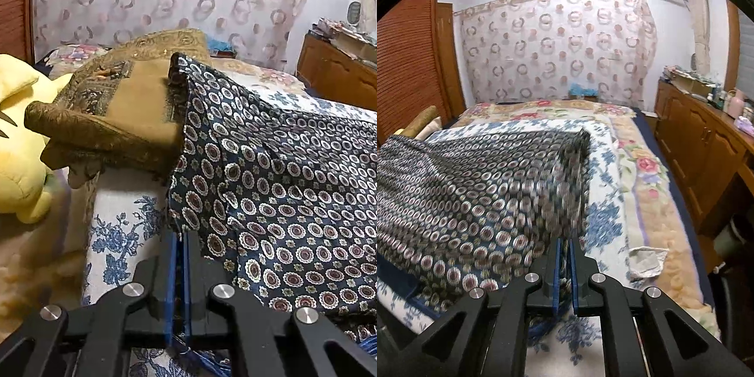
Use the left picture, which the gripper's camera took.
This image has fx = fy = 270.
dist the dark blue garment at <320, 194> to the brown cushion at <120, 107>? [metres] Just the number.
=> 0.211
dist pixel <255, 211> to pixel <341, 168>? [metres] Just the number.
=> 0.142
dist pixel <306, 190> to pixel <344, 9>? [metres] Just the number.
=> 2.479
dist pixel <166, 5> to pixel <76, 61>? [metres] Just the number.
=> 1.023
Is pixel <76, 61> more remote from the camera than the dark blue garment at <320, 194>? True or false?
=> true
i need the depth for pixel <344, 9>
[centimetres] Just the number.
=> 168.2
